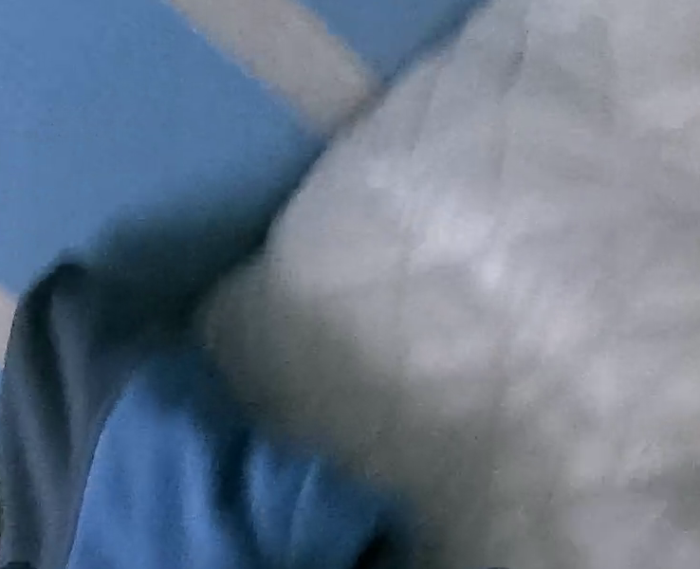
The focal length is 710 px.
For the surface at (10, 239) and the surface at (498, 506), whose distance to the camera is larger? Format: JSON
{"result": "surface at (10, 239)"}
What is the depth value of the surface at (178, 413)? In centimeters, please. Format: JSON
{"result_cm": 23.9}
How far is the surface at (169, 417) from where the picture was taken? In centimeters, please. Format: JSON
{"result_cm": 24.0}
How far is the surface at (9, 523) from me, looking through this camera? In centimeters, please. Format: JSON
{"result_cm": 27.3}
